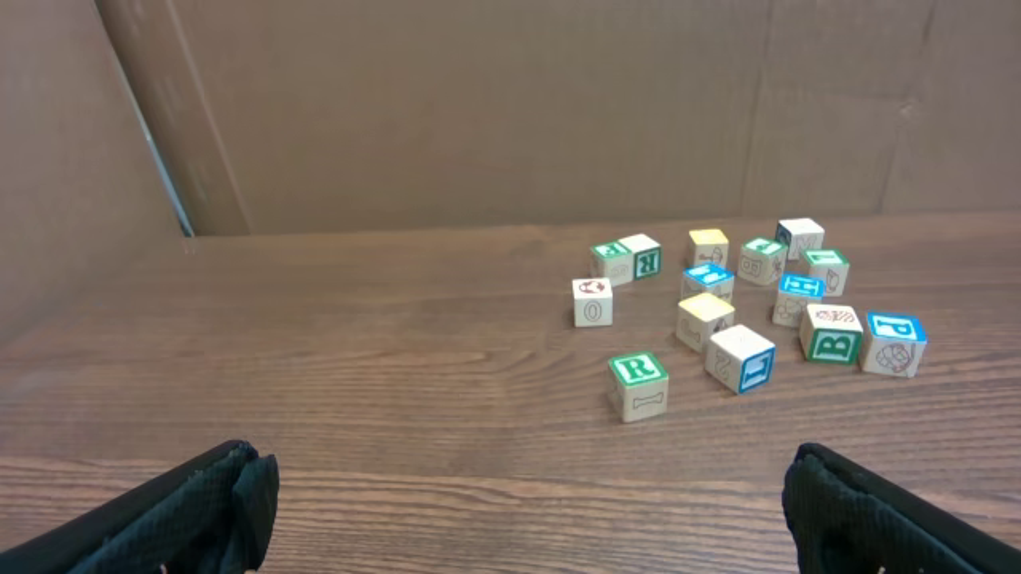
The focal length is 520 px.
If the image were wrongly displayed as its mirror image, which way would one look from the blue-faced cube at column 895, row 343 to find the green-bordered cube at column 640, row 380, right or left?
right

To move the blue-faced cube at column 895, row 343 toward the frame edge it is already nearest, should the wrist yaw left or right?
left

